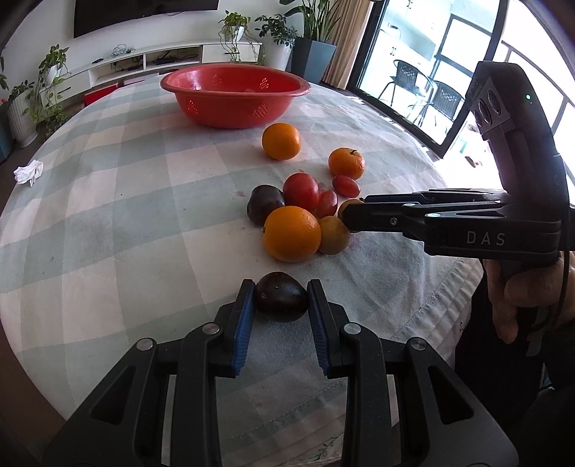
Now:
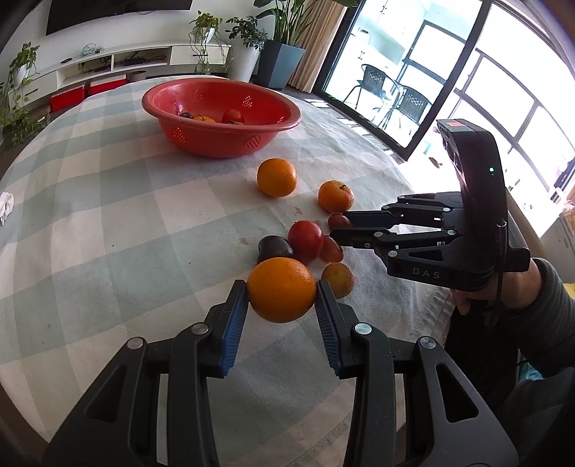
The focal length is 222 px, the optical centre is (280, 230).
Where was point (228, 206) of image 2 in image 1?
[231, 166]
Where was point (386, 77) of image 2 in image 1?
[419, 73]
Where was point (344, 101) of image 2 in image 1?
[379, 97]
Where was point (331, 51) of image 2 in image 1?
[363, 47]
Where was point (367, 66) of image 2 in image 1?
[399, 62]
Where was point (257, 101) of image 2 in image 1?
[271, 81]
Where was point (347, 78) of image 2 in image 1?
[380, 75]
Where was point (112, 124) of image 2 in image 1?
[137, 107]
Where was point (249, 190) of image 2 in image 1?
[255, 154]
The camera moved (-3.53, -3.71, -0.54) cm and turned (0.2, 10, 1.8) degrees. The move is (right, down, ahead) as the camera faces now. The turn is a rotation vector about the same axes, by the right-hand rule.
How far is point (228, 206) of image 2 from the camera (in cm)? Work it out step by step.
In image 1: (231, 166)
Lens distortion: small
Without the rotation = (231, 166) rotated by (-0.2, -10, -1.8) degrees = (186, 165)
Shift in x = 186 - 228 = -42 px
Pixels from centre = 186 - 280 = -94 px
Depth = (focal length * move right - pixels from centre * move ahead) / shift = (222 * (-3.53) - (-94) * (-0.54)) / (-42) = (-783.66 - 50.76) / (-42) = -834.42 / (-42) = 19.9 cm
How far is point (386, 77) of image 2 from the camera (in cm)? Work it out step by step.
In image 1: (419, 73)
Lens distortion: too large to triangulate
Depth: about 185.8 cm
